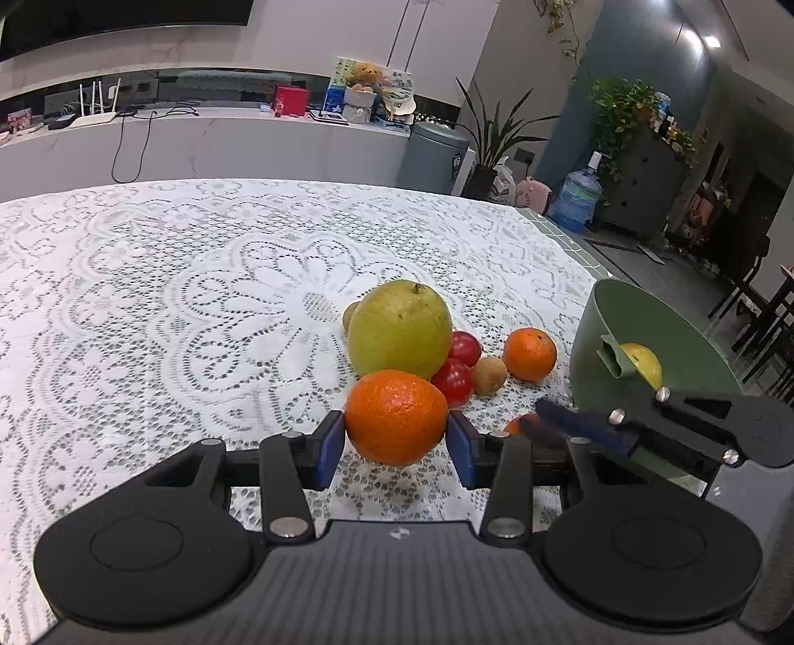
Horizontally in the image, is the small brown fruit at 489,372 on the left or the right of the lemon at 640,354?
Answer: left
the spot where the big green pear at 401,325 is: what camera-relative move (left/right, up/down, forward/back) gets the small brown fruit at 489,372 there? Use meters.
Answer: left: 0.062, up: 0.032, back: 0.051
which direction does the orange at 395,413 need to be dragged to reach the lemon, right or left?
Answer: right
Using the orange at 395,413 as the baseline, is the small brown fruit at 489,372 farther from the camera or closer to it?
Answer: farther
Which way does the lemon need to move relative to the camera to reach the orange at 395,413, farther or closer?
Answer: closer
Hey, quick question: would the orange at 395,413 be too wide for the gripper if the fingers open to 0.02 m? True or false?
Answer: True
